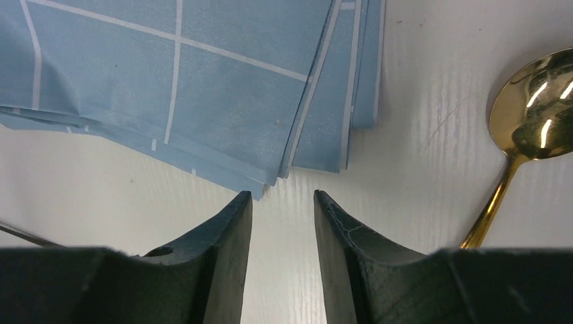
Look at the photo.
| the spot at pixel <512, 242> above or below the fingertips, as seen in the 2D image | below |
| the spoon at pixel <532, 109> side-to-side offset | right: 10cm |
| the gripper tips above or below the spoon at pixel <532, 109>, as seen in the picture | below |
